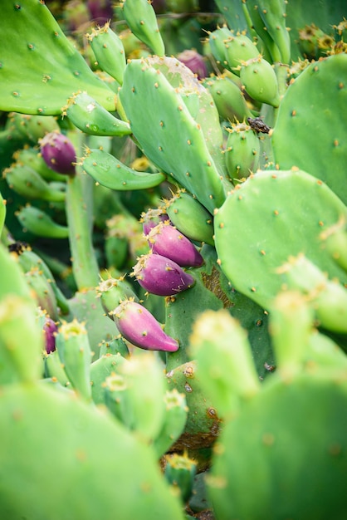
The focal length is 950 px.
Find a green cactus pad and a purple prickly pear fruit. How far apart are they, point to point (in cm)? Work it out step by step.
Green cactus pad: at (169, 130), depth ≈ 81.8 cm
Purple prickly pear fruit: at (142, 328), depth ≈ 82.5 cm
Gap in the image plane ≈ 17.4 cm
Depth gap = 82.5 - 81.8 = 0.7 cm
Straight-line distance = √(gap in the image plane² + depth gap²) = √(17.4² + 0.7²) = 17.4 cm
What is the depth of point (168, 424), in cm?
65.9
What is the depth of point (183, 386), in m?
0.827
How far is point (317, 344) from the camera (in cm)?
58.7
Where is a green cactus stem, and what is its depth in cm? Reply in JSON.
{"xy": [80, 225], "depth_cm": 112.9}
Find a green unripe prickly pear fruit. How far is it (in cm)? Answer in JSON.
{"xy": [75, 355], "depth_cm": 66.9}
